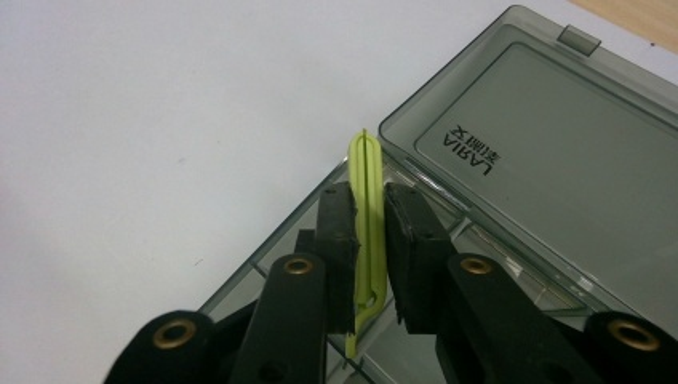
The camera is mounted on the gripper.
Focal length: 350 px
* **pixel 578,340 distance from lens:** 5.8 cm
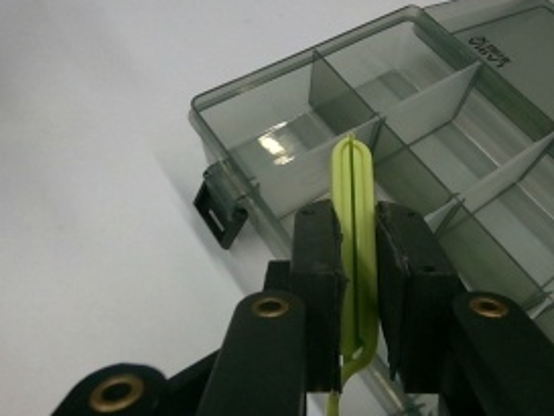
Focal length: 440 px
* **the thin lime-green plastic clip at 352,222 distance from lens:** 8.8 cm
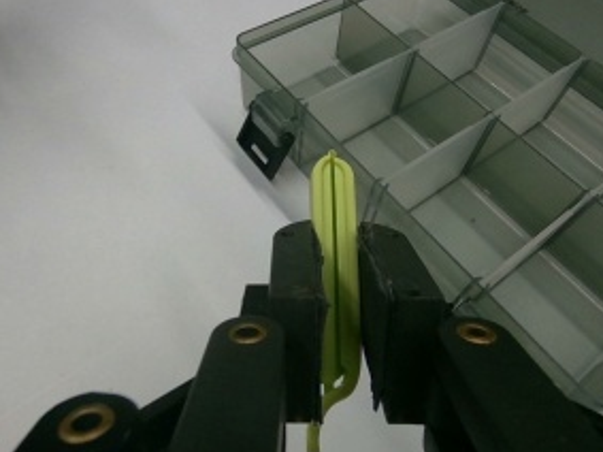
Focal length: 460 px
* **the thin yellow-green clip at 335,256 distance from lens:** 9.2 cm
